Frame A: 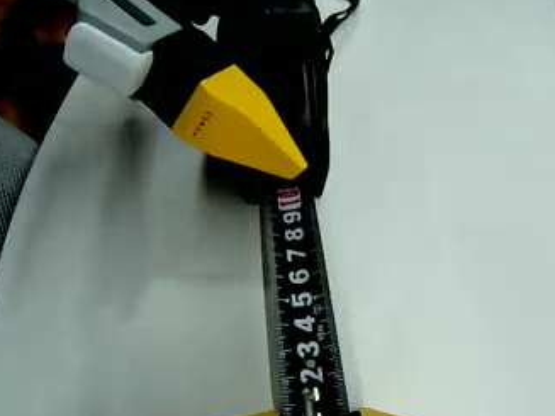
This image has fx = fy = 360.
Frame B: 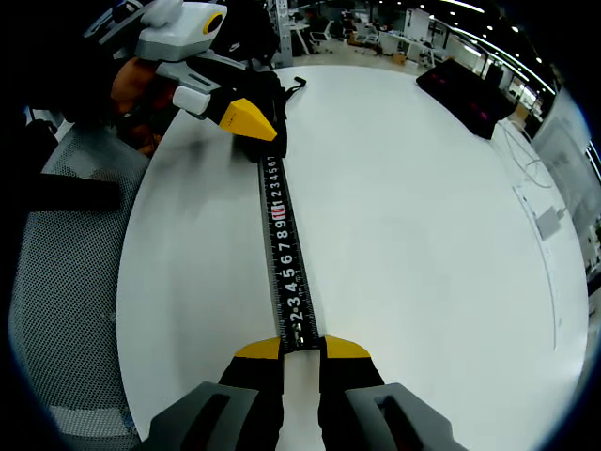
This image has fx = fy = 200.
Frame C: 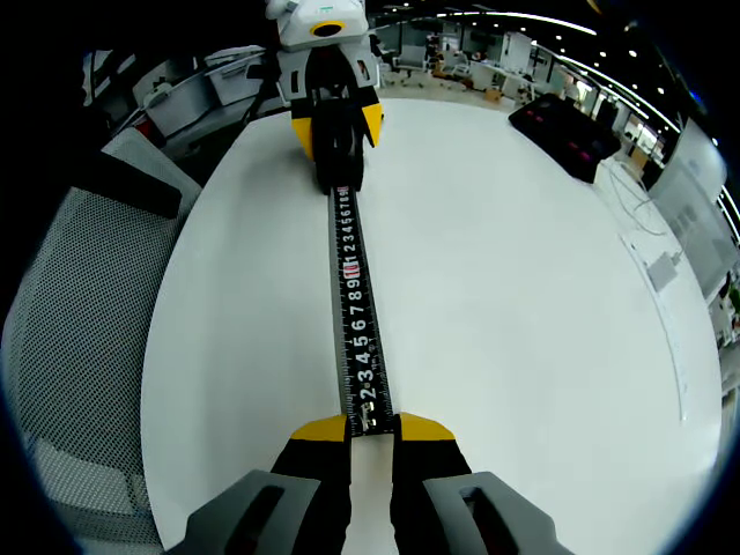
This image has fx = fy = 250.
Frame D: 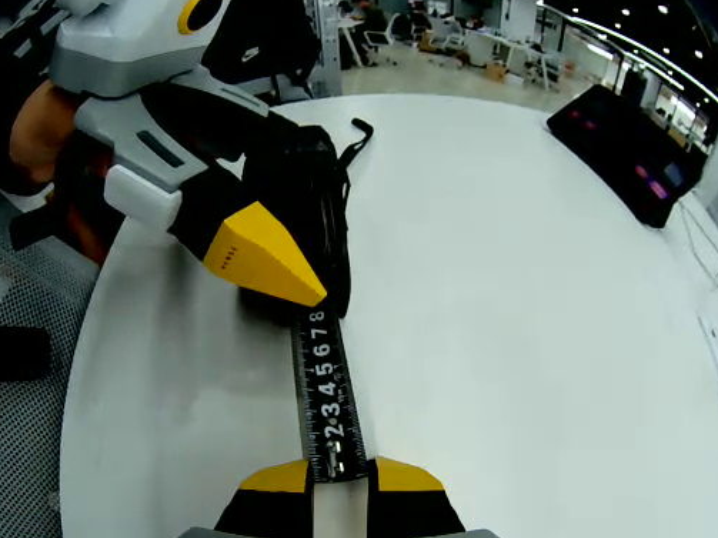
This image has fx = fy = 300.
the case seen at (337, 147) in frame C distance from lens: 19.3cm
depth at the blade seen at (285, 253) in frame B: 12.9cm
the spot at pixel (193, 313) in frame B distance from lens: 13.5cm
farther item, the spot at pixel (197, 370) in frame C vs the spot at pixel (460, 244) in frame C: The spot at pixel (460, 244) in frame C
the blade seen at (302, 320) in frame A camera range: 11.6cm
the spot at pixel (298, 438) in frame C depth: 7.6cm
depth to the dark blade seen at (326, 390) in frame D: 11.4cm
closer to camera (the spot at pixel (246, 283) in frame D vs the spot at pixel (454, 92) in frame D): The spot at pixel (246, 283) in frame D
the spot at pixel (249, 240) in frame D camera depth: 10.9cm
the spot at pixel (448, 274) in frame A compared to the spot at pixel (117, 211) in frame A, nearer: The spot at pixel (448, 274) in frame A
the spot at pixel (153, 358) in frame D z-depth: 15.3cm
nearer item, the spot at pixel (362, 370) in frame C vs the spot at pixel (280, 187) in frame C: The spot at pixel (362, 370) in frame C
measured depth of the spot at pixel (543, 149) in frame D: 31.9cm
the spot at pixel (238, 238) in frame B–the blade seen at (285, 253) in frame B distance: 5.4cm
